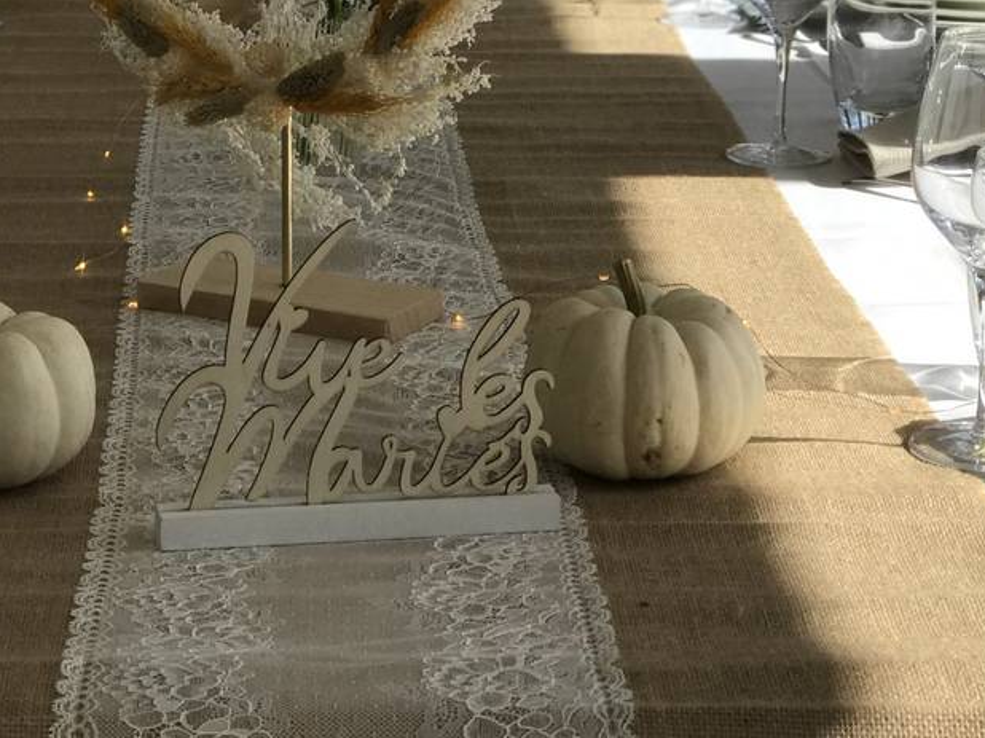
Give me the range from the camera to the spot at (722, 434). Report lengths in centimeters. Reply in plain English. Relative to the camera, the spot at (722, 434) sits at a depth of 151.7 centimeters.
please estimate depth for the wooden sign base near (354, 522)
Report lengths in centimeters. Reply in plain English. From where the picture was taken, the wooden sign base near (354, 522) is about 147.1 centimeters away.
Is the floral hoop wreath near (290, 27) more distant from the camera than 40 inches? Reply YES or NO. YES
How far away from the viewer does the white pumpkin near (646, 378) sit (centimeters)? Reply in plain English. The white pumpkin near (646, 378) is at a depth of 149.5 centimeters.
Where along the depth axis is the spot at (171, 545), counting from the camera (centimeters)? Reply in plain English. The spot at (171, 545) sits 146.6 centimeters from the camera.
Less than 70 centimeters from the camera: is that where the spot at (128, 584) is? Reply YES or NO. NO
